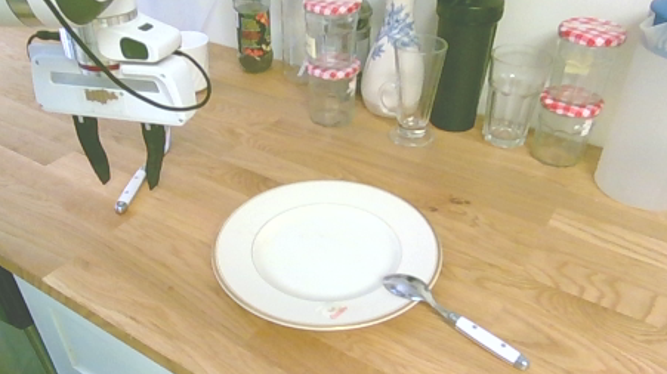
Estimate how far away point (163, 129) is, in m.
0.71
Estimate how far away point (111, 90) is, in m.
0.68
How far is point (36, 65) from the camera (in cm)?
68.5
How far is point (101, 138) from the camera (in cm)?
74.9
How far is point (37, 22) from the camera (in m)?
0.54
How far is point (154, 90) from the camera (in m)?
0.66
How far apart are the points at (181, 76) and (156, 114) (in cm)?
5.5
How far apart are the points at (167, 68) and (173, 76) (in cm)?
1.0
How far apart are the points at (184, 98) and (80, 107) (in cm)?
13.6
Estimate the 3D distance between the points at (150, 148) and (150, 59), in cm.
12.4
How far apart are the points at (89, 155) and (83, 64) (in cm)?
13.2
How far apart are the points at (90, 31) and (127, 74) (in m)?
0.06
